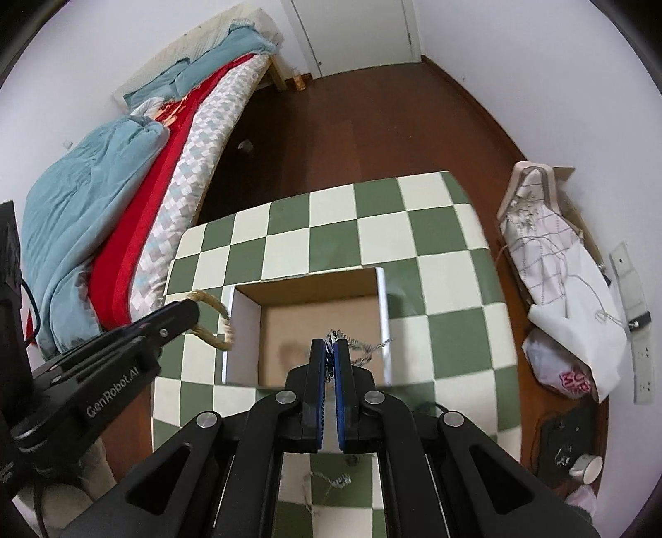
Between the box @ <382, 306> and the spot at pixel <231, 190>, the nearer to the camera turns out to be the box @ <382, 306>.
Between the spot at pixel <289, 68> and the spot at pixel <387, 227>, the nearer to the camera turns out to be the spot at pixel <387, 227>.
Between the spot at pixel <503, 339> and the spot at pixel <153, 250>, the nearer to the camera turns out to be the spot at pixel <503, 339>.
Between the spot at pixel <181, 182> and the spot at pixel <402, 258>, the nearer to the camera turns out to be the spot at pixel <402, 258>.
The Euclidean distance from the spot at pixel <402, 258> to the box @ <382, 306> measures 0.12 m.
